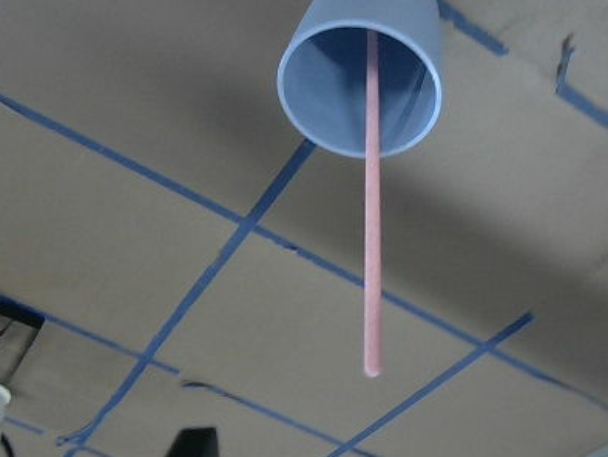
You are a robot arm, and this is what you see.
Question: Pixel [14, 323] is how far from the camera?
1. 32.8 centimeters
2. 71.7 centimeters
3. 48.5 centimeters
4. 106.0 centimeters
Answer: 2. 71.7 centimeters

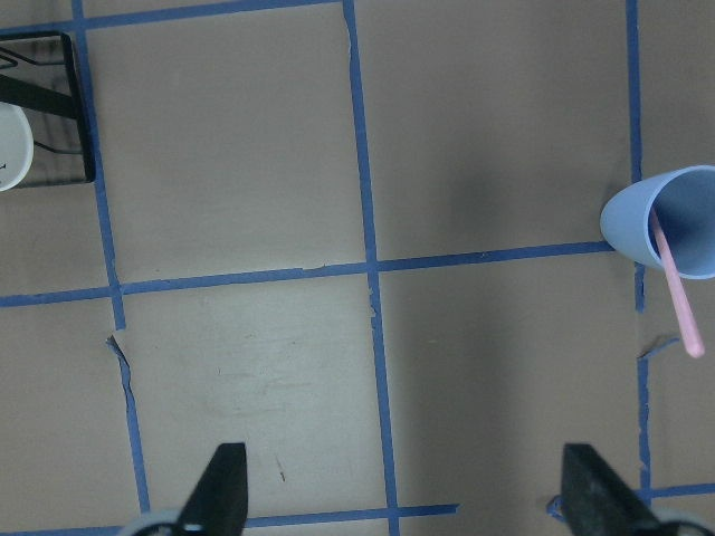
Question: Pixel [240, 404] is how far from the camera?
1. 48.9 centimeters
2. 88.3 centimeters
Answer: 1. 48.9 centimeters

